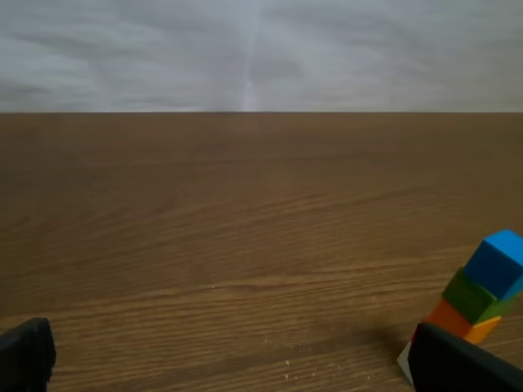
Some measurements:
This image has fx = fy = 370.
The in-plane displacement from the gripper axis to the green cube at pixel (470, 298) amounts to 14.7 cm right and 8.2 cm down.
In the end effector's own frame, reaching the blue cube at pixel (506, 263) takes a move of 15.3 cm right, 4.8 cm down and 11.4 cm forward.
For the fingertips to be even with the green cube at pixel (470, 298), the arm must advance 12.3 cm.
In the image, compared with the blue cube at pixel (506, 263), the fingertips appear lower.
